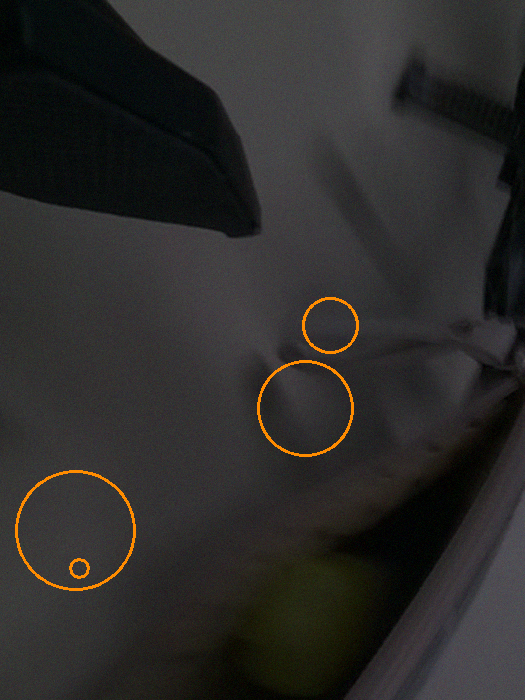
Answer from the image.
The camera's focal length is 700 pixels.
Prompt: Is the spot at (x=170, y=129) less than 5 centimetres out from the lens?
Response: No

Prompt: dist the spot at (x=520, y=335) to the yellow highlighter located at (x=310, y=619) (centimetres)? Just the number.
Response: 8.3

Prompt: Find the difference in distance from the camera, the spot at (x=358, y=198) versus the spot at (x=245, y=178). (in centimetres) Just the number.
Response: 14.3

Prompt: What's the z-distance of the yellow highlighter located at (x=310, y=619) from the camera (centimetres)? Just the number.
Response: 15.7

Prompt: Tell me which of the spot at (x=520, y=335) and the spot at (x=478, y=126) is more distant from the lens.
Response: spot at (x=478, y=126)

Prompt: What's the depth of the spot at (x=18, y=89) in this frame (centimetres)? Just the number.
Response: 6.2

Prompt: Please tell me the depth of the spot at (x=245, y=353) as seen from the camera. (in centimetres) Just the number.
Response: 21.9

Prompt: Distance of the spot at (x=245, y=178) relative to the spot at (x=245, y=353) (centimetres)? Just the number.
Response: 12.7

